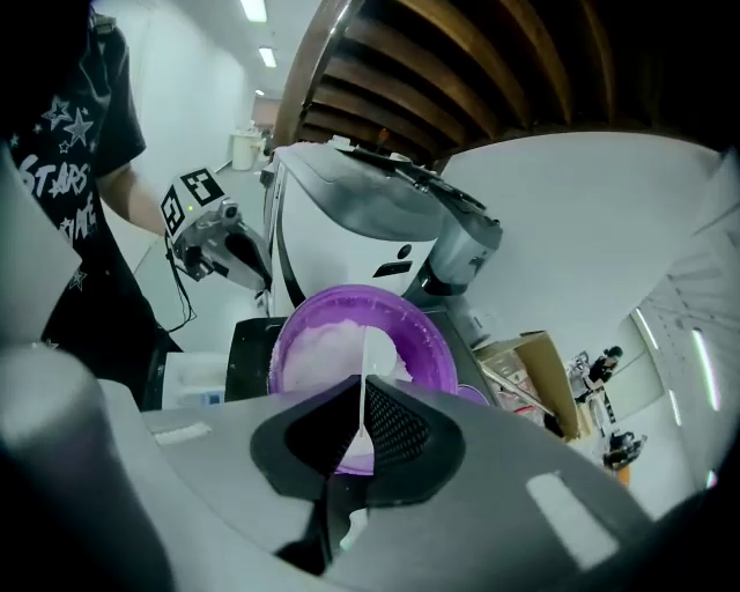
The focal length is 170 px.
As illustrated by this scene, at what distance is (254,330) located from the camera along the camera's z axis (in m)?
0.263

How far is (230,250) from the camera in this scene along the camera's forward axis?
0.683 ft

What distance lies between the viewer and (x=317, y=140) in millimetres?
1174

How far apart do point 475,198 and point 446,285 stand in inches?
29.34

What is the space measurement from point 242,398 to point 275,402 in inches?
8.20

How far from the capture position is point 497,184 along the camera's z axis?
0.938m

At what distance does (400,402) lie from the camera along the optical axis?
73mm

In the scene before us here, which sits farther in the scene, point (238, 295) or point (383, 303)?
point (238, 295)

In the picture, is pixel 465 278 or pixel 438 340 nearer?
pixel 438 340

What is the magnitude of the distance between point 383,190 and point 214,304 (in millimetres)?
1499

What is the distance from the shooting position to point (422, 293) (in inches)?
40.80

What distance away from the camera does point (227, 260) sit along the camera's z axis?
7.64 inches

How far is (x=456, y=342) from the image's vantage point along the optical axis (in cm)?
42.3

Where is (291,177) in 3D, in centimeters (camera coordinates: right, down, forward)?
(-19.4, -29.4, 38.3)

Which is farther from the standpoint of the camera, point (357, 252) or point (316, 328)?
point (357, 252)

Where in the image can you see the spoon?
[368,368]

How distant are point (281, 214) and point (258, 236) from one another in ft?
0.878

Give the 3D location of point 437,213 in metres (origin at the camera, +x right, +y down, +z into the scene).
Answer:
(0.205, -0.230, 0.469)
